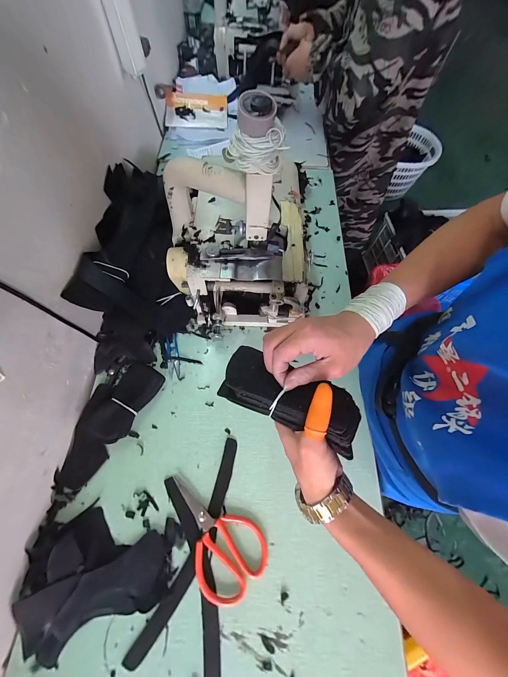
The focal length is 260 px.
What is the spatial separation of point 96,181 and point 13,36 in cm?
25.3

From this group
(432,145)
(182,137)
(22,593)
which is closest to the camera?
(22,593)

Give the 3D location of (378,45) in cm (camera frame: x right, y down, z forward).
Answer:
(25.6, -60.5, 52.7)

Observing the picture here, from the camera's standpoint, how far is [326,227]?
67.9cm

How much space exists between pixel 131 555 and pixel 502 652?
0.43 metres

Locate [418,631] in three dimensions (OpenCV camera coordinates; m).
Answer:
(0.140, 0.249, 0.222)

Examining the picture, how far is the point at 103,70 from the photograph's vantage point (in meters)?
0.52

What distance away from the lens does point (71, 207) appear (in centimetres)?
43.2

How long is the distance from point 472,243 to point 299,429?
0.964ft

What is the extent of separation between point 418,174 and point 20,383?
203.5cm

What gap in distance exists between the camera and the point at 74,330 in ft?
1.51

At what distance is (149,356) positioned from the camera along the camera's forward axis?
524 mm

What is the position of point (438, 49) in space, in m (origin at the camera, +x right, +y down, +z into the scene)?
(0.435, -0.683, 0.604)

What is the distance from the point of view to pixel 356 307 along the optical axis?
0.30m

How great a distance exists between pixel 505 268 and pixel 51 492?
26.25 inches

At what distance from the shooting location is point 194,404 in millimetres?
496

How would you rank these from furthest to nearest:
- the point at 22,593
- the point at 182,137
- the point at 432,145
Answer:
1. the point at 432,145
2. the point at 182,137
3. the point at 22,593

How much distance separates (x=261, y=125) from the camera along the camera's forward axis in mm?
280

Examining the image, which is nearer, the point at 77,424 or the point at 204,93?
the point at 77,424

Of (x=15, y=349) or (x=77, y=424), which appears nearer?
(x=15, y=349)

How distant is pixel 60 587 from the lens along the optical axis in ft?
1.20

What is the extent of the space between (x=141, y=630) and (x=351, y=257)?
1.66 m

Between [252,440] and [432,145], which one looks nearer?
[252,440]
